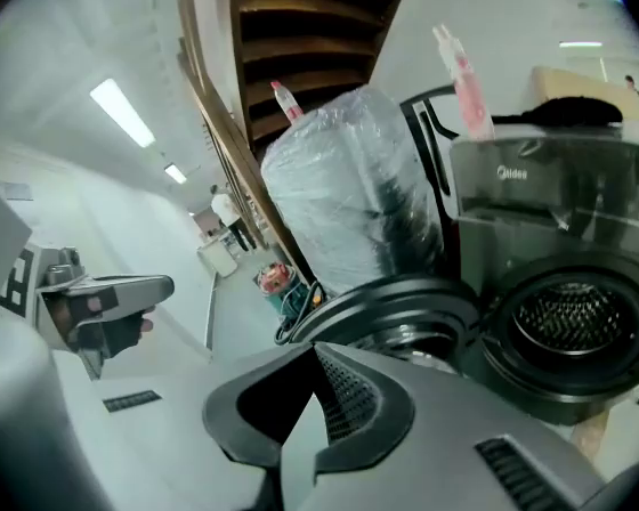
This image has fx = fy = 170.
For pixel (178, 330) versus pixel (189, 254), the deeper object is pixel (189, 254).
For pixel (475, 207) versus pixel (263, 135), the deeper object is pixel (263, 135).
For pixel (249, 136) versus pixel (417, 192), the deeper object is pixel (249, 136).
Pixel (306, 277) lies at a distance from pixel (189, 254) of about two thousand six hundred one millimetres.
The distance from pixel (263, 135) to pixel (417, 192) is one thousand one hundred seventeen millimetres.
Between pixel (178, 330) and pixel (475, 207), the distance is two thousand twenty-two millimetres.
